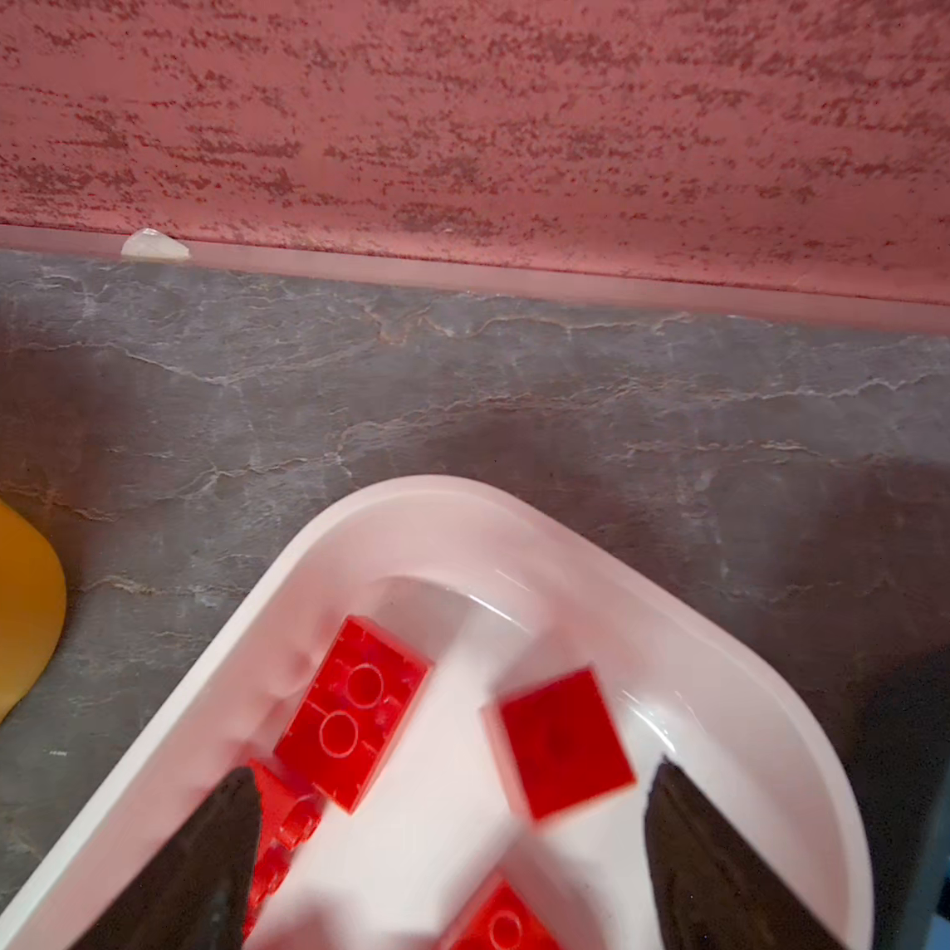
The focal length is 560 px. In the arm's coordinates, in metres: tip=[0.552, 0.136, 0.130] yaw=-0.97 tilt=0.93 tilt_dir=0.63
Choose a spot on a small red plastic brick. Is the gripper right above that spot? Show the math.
Small red plastic brick: pixel (335, 745)
Spot straight below the gripper: (450, 793)
Gap right in the image ≈ -0.035 m
Gap up in the image ≈ 0.013 m
Image right, in the arm's axes = (cos(yaw), sin(yaw)) = (cos(-0.97), sin(-0.97)) = (0.565, -0.825)
Image up, in the arm's axes = (-sin(yaw), cos(yaw)) = (0.825, 0.565)
Move = gap right · image right + gap up · image up = -0.035 · (0.565, -0.825) + 0.013 · (0.825, 0.565) = (-0.009, 0.036) m
Goal = tip + move = (0.552, 0.136) + (-0.009, 0.036) = (0.543, 0.172) m
Distance to move = √((-0.009)² + 0.036²) = 0.037 m
Lined up (within 0.02 m)? 0.037 ≥ 0.02, so no
